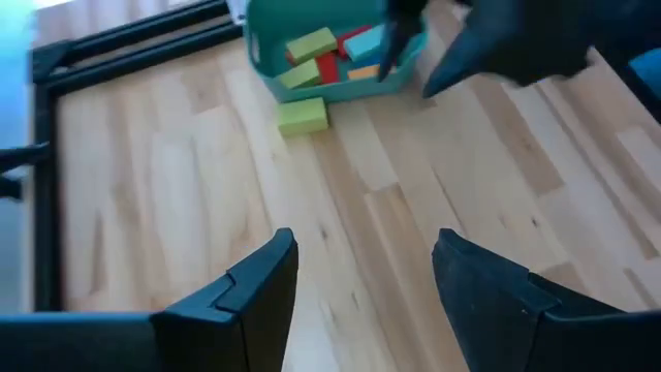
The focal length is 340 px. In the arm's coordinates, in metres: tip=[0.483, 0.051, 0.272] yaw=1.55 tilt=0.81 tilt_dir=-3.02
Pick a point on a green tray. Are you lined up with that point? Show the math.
Green tray: at (281, 20)
Where the gripper would land if lowered vertically: (380, 317)
Offset right in the picture ≈ -0.109 m
Offset up in the picture ≈ 0.367 m
Picture right, in the arm's axes = (cos(yaw), sin(yaw)) = (cos(1.55), sin(1.55)) = (0.021, 1.000)
Picture up, in the arm's axes = (-sin(yaw), cos(yaw)) = (-1.000, 0.021)
Move = offset right × picture right + offset up × picture up = -0.109 × (0.021, 1.000) + 0.367 × (-1.000, 0.021) = (-0.369, -0.101) m
New position = tip + move = (0.483, 0.051) + (-0.369, -0.101) = (0.114, -0.050) m
Distance to move = √((-0.369)² + (-0.101)²) = 0.383 m
Lined up (within 0.02 m)? 0.383 ≥ 0.02, so no
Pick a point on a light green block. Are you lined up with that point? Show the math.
Light green block: at (302, 115)
Where the gripper would land if lowered vertically: (380, 317)
Offset right in the picture ≈ -0.080 m
Offset up in the picture ≈ 0.224 m
Picture right, in the arm's axes = (cos(yaw), sin(yaw)) = (cos(1.55), sin(1.55)) = (0.021, 1.000)
Picture up, in the arm's axes = (-sin(yaw), cos(yaw)) = (-1.000, 0.021)
Move = offset right × picture right + offset up × picture up = -0.080 × (0.021, 1.000) + 0.224 × (-1.000, 0.021) = (-0.226, -0.075) m
New position = tip + move = (0.483, 0.051) + (-0.226, -0.075) = (0.257, -0.024) m
Distance to move = √((-0.226)² + (-0.075)²) = 0.238 m
Lined up (within 0.02 m)? 0.238 ≥ 0.02, so no
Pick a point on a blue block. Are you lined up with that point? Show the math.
Blue block: at (362, 45)
Where the gripper would land if lowered vertically: (380, 317)
Offset right in the picture ≈ -0.004 m
Offset up in the picture ≈ 0.329 m
Picture right, in the arm's axes = (cos(yaw), sin(yaw)) = (cos(1.55), sin(1.55)) = (0.021, 1.000)
Picture up, in the arm's axes = (-sin(yaw), cos(yaw)) = (-1.000, 0.021)
Move = offset right × picture right + offset up × picture up = -0.004 × (0.021, 1.000) + 0.329 × (-1.000, 0.021) = (-0.329, 0.003) m
New position = tip + move = (0.483, 0.051) + (-0.329, 0.003) = (0.154, 0.054) m
Distance to move = √((-0.329)² + 0.003²) = 0.329 m
Lined up (within 0.02 m)? 0.329 ≥ 0.02, so no
